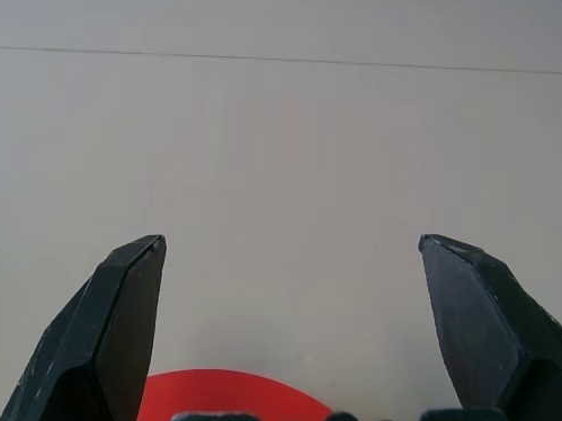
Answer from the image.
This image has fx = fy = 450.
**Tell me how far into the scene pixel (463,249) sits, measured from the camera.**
Around 10.7 cm.

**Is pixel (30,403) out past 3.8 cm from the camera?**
Yes

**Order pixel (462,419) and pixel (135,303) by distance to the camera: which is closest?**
Pixel (462,419) is closer.

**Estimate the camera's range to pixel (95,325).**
Looks like 7.3 cm.

